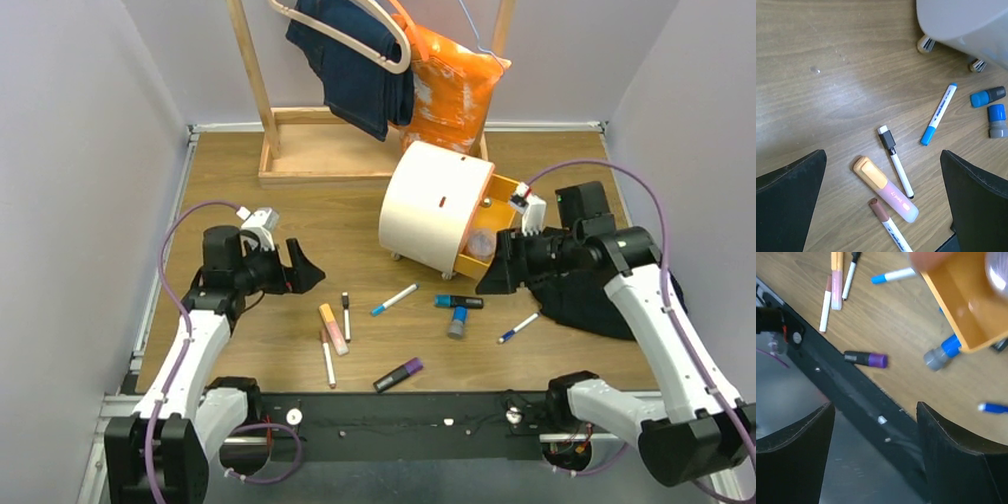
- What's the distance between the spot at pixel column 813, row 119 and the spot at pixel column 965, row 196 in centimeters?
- 19 cm
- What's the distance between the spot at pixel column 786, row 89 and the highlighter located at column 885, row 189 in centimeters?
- 16 cm
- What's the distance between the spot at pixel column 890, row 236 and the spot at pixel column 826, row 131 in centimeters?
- 16 cm
